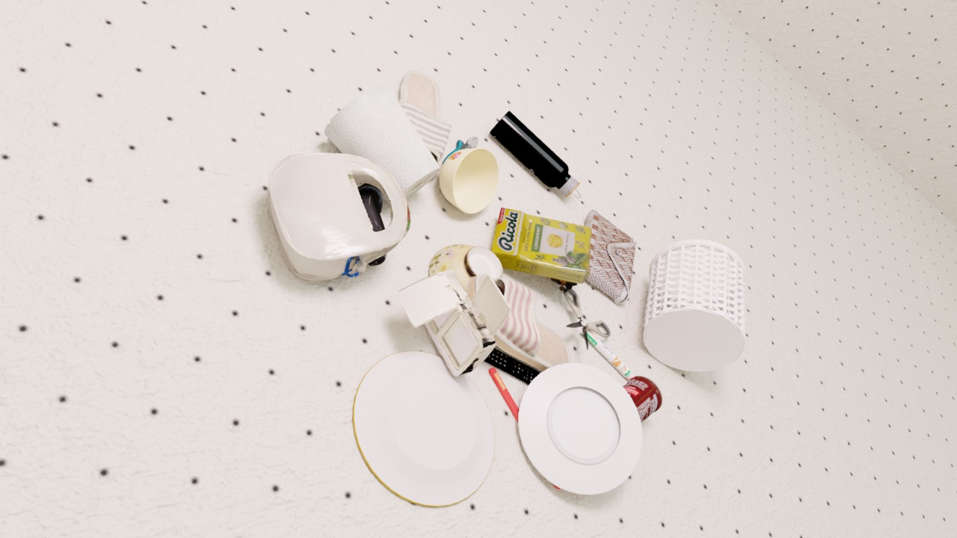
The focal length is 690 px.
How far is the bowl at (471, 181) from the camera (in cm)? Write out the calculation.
Endpoints: (468, 148), (468, 214)
Actual size ≈ 12.0 cm
Size in pixels = 214 - 148 = 66 px
Depth = focal length × actual size / size in pixels = 690 × 12.0 / 66 = 125.5 cm
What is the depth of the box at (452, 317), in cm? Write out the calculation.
Endpoints: (419, 280), (484, 361)
Actual size ≈ 14.8 cm
Size in pixels = √((484 - 419)² + (361 - 280)²) = 104 px
Depth = focal length × actual size / size in pixels = 690 × 14.8 / 104 = 98.2 cm
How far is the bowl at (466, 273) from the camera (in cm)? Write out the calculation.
Endpoints: (437, 251), (503, 284)
Actual size ≈ 12.4 cm
Size in pixels = √((503 - 437)² + (284 - 251)²) = 74 px
Depth = focal length × actual size / size in pixels = 690 × 12.4 / 74 = 115.6 cm
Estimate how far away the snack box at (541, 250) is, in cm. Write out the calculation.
Endpoints: (493, 234), (590, 257)
Actual size ≈ 18.1 cm
Size in pixels = √((590 - 493)² + (257 - 234)²) = 100 px
Depth = focal length × actual size / size in pixels = 690 × 18.1 / 100 = 124.9 cm
